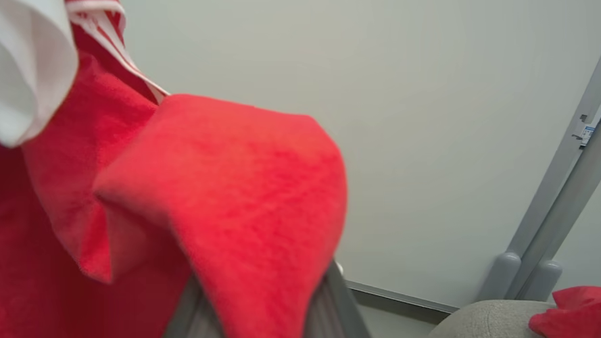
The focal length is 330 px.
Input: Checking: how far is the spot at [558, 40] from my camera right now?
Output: 51 cm
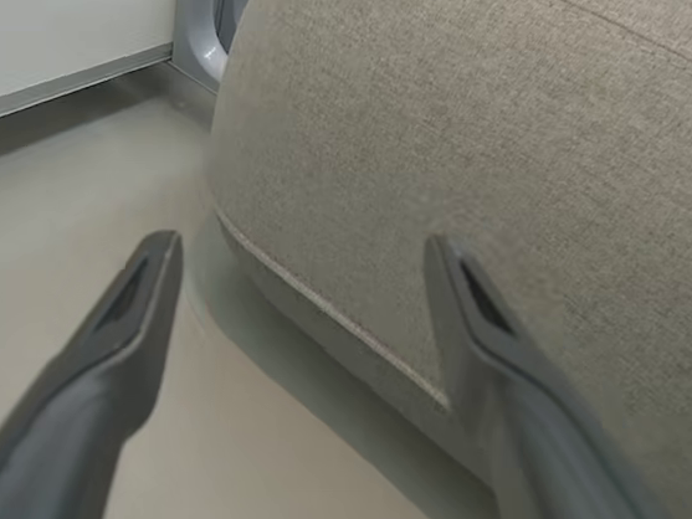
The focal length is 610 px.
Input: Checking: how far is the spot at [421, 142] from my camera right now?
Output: 29 cm
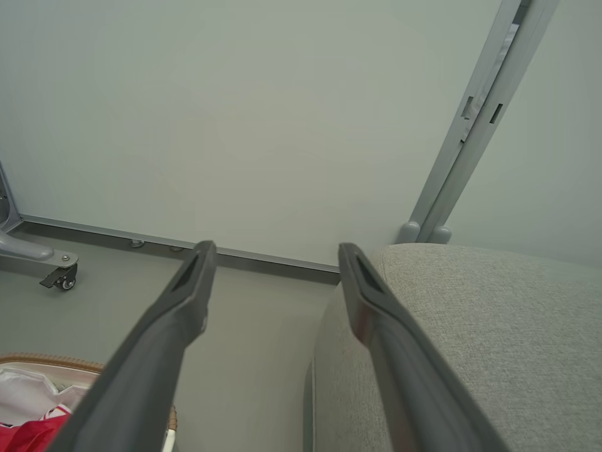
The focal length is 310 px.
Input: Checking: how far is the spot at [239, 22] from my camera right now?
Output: 51 cm
